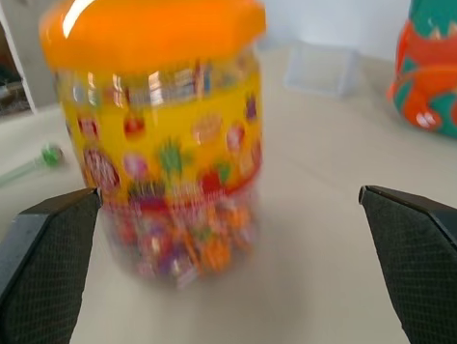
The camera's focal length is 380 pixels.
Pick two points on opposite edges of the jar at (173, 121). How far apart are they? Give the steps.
Physical span ≈ 12.5 cm
Opposite edges: (75, 151), (260, 95)
Span in pixels = √((260 - 75)² + (151 - 95)²) = 193 px
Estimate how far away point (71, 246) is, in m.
0.081
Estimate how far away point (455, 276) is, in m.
0.065
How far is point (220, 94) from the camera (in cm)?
22.1
